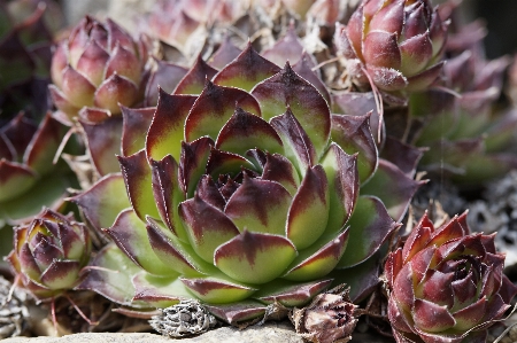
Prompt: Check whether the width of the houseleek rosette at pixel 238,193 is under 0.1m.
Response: Yes.

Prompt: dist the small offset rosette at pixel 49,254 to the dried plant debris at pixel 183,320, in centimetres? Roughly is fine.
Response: ~3cm.

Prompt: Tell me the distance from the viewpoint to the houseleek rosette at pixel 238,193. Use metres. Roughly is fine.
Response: ~0.17m.

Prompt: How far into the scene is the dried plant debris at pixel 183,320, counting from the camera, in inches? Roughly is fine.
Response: ~7in.

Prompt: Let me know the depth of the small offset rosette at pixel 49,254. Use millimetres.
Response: ~187mm.

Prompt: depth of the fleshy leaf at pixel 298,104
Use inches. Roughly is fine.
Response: ~7in.

